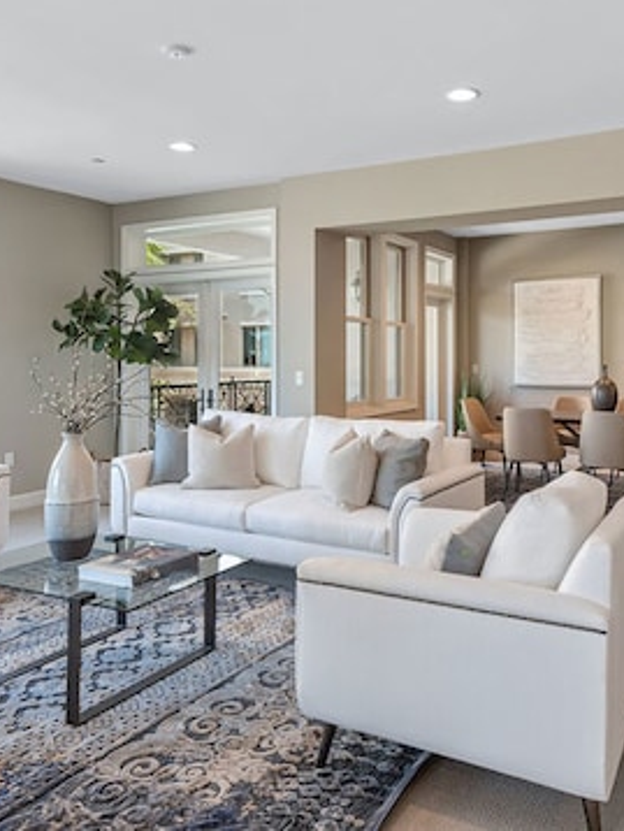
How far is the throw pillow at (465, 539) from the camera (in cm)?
231.6
